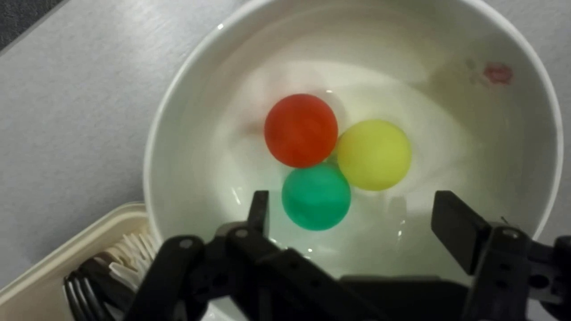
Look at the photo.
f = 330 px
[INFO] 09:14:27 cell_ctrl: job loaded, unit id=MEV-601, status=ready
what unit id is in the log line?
The unit id is MEV-601.
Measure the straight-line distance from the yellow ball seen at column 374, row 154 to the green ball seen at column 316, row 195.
4.0 centimeters or so.
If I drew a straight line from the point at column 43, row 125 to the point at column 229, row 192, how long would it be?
About 12.4 centimeters apart.
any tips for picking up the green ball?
Center the fingers on it and close gently, since it's round and could roll or slip away.
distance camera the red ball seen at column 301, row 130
17.6 centimeters, roughly.
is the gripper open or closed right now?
It's open, with a clear gap between the two fingers.
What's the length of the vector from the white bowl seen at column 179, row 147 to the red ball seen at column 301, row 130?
6.4 centimeters
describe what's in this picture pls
A black gripper is over a white bowl holding a red, a yellow and a green ball, with a light-colored container of utensils at the lower left on a gray surface.
